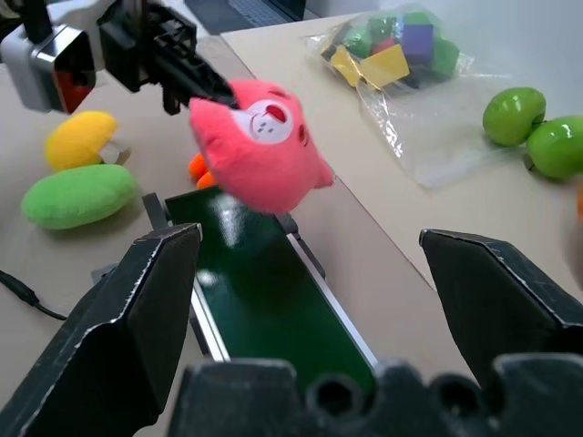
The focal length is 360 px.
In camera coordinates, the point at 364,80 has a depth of 539 mm.
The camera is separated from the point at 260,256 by 298 mm.
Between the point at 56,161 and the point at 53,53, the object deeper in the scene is the point at 56,161.
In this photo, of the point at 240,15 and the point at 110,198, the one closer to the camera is the point at 110,198.
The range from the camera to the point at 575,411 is 44 mm.
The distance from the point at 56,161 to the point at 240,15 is 812 mm.
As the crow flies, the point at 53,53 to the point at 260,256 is 192 mm.
